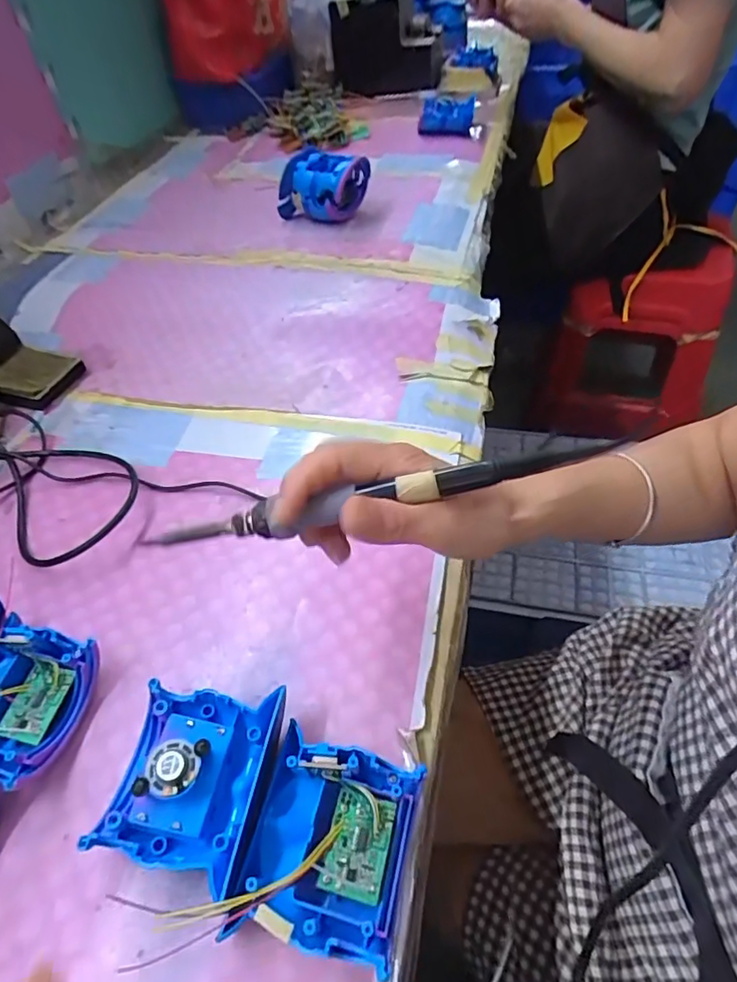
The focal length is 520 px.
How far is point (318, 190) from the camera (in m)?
0.62
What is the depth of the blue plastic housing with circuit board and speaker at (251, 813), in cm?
27.1
